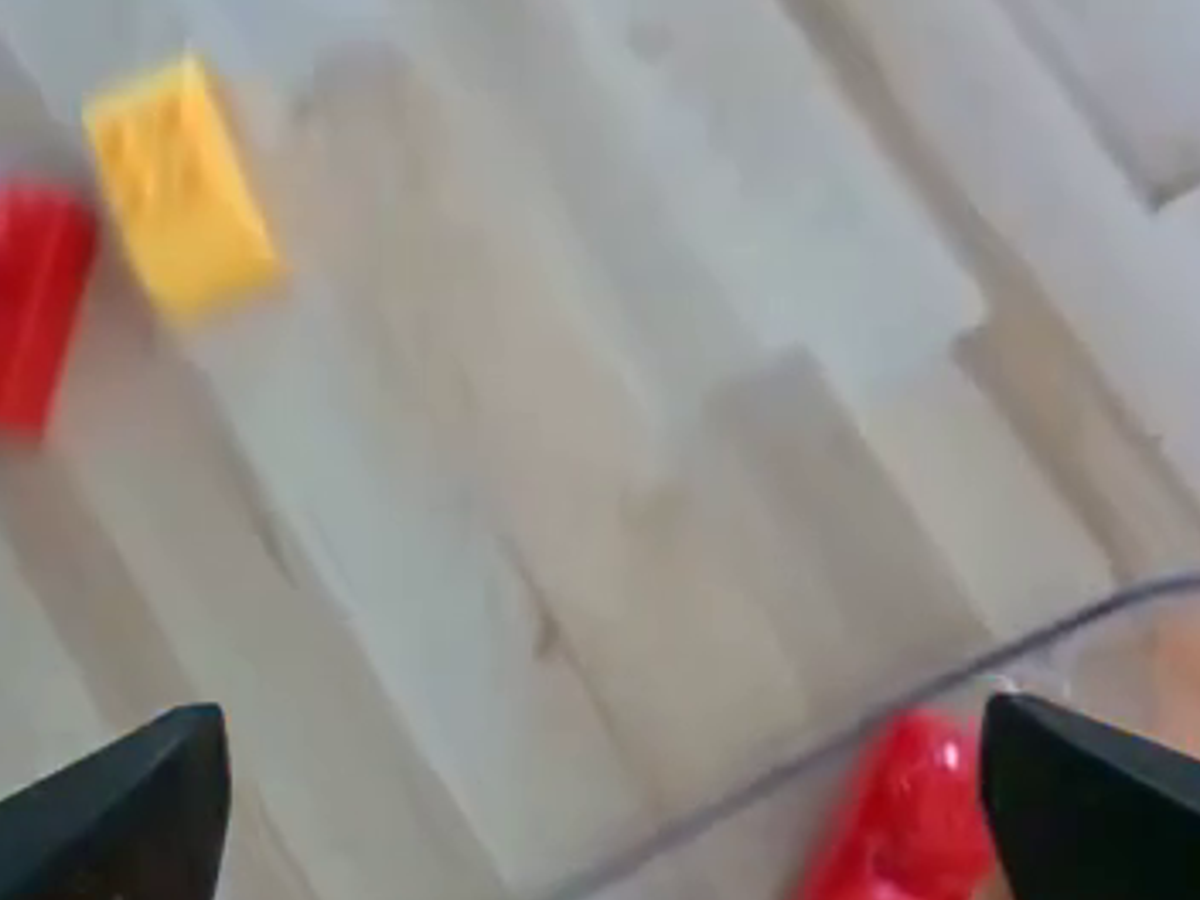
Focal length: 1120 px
Grasp planning: width of the yellow brick at (202, 253)? Give it in centimeters. Leave out the unit.
3.5
What depth would a depth sensor at the camera report for the yellow brick at (202, 253)? Give it in centimeters. Leave out the unit.
28.4
How long is the yellow brick at (202, 253), as best you can tell? Give it in centimeters. Leave out the unit.
6.2
